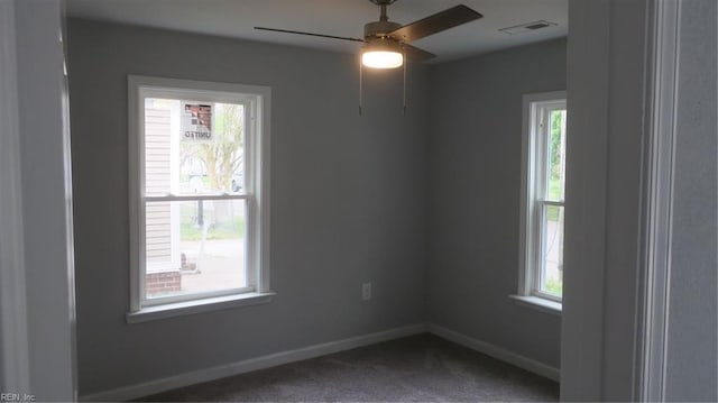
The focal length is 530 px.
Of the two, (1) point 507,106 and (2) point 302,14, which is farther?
(1) point 507,106

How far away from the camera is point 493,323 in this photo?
439 centimetres

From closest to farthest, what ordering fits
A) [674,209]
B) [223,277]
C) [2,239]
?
[2,239] < [674,209] < [223,277]

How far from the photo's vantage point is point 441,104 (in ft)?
15.8

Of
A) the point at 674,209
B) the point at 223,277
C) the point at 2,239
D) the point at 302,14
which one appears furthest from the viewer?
the point at 223,277

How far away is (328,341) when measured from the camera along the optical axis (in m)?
4.43

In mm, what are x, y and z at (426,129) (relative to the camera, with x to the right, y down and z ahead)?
(626, -662, 4910)

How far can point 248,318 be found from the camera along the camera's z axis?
4027mm

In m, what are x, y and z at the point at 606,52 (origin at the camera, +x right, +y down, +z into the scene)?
(0.30, -0.18, 0.64)

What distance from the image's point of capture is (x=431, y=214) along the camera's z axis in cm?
496

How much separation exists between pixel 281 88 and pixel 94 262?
178 centimetres

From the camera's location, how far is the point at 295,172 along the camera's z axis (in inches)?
164

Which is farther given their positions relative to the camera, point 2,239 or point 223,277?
point 223,277

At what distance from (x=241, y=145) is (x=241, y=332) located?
141 centimetres

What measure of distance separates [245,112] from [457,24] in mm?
2064

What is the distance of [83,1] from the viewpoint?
2.90 meters

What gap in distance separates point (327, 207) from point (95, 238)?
1717mm

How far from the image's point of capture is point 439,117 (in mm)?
4828

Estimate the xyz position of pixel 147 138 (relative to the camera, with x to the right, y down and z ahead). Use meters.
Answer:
(-1.45, -0.43, 3.65)

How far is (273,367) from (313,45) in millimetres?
2484

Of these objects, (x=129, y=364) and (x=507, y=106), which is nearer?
(x=129, y=364)

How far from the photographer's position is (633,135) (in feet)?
2.02

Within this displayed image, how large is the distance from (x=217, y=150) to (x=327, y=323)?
167cm
